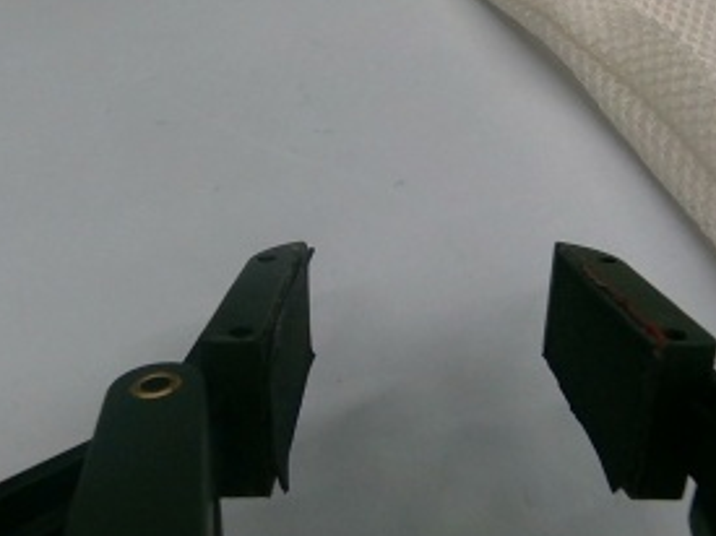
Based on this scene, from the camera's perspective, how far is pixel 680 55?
15.2 cm

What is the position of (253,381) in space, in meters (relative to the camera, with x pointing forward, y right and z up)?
(0.071, -0.013, -0.014)

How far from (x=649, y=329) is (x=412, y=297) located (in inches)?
2.69

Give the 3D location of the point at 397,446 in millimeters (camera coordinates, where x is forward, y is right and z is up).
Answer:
(113, 8, -36)

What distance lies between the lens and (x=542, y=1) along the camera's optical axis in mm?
185

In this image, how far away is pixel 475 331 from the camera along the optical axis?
0.421ft

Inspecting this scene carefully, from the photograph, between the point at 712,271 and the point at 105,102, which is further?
the point at 105,102

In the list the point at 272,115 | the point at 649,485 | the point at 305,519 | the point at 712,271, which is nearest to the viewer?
the point at 649,485

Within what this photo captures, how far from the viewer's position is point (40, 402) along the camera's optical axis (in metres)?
0.123

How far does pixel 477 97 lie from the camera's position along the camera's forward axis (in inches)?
7.08

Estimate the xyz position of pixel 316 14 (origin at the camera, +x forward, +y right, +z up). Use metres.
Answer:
(0.215, -0.016, 0.098)

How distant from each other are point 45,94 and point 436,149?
0.435 feet

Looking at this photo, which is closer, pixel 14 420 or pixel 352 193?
pixel 14 420

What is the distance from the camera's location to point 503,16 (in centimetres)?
20.8

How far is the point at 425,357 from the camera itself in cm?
12.5

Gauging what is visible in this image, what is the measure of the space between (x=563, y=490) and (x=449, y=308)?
0.045m

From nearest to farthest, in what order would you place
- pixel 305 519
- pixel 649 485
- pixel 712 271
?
1. pixel 649 485
2. pixel 305 519
3. pixel 712 271

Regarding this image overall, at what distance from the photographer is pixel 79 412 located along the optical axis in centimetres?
12.1

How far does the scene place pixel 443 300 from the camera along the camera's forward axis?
13.4 centimetres

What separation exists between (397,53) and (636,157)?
0.088 m

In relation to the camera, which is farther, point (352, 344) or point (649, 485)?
point (352, 344)

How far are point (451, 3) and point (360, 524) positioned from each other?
190mm

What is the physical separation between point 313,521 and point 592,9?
0.168m
